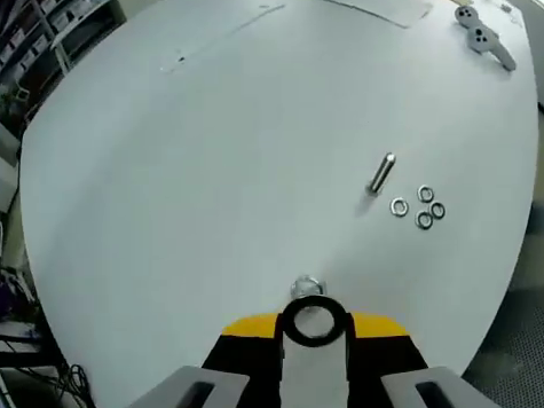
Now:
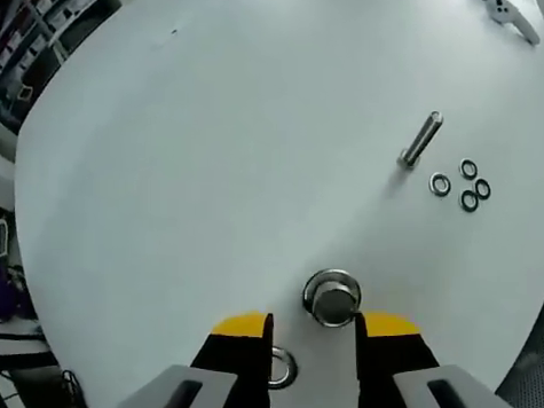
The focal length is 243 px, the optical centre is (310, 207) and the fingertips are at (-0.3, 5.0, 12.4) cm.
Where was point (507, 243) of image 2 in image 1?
[460, 256]
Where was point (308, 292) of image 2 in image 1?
[291, 298]
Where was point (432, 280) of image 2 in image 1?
[392, 286]
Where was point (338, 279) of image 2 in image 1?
[317, 285]
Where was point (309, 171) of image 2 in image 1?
[295, 195]
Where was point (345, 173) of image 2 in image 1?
[323, 198]
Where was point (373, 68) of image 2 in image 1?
[351, 105]
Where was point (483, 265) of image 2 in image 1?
[437, 274]
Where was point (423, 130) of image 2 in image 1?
[381, 166]
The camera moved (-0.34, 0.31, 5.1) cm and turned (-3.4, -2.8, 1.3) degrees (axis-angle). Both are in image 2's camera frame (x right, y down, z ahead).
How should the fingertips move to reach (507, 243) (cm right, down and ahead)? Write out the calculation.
Match in image 1: (460, 256)
Lens distortion: too large to triangulate
Depth ~ 15.6 cm
Right of the camera ~ 17.0 cm
Down from the camera ~ 3.1 cm
Offset = (right, down, depth) - fingertips = (17.0, 3.1, 15.6) - (-0.3, 5.0, 12.4) = (17.3, -1.9, 3.2) cm
Would the fingertips close on that exact spot? no
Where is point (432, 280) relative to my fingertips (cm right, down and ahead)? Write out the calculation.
Match in image 1: (392, 286)
Lens distortion: too large to triangulate
Depth ~ 15.4 cm
Right of the camera ~ 8.8 cm
Down from the camera ~ 5.3 cm
Offset = (right, down, depth) - fingertips = (8.8, 5.3, 15.4) - (-0.3, 5.0, 12.4) = (9.1, 0.3, 3.0) cm
Would the fingertips close on that exact spot? no
